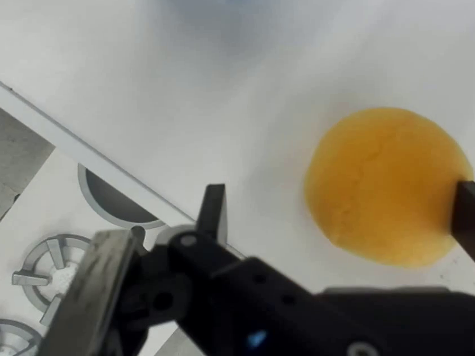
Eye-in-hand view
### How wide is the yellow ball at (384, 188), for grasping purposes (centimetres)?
Looks like 5.8 centimetres.

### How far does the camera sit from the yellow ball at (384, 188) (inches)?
It's roughly 6.0 inches from the lens.

